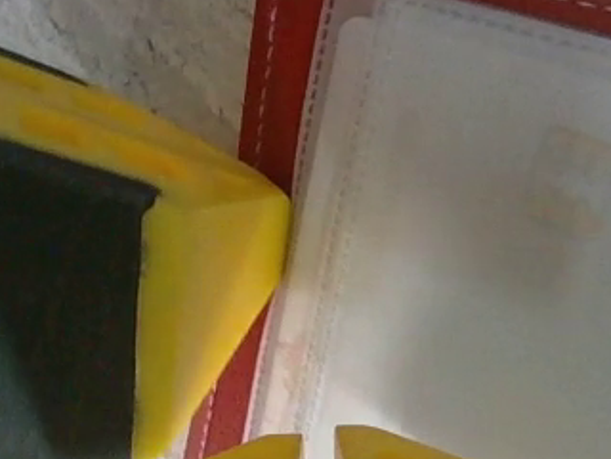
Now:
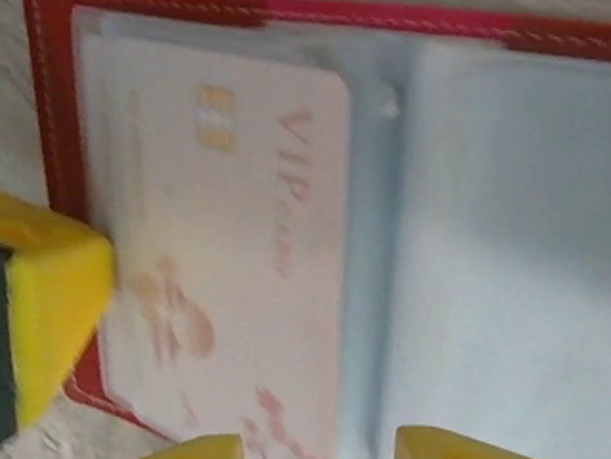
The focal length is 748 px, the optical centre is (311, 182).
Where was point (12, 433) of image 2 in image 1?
moved
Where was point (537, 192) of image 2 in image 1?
out of view
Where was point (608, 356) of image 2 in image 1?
out of view
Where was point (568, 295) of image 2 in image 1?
out of view
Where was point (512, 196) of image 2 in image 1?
out of view
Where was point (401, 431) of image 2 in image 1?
on the gripper
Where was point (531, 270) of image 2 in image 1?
out of view
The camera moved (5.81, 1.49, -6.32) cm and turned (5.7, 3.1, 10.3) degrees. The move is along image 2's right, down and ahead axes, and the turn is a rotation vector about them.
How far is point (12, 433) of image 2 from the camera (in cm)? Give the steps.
Same point in image 1: it moved, so can't triangulate
Estimated depth: about 13.6 cm
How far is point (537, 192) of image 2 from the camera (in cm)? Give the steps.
Same point in image 1: out of view, so can't triangulate
Estimated depth: about 11.9 cm
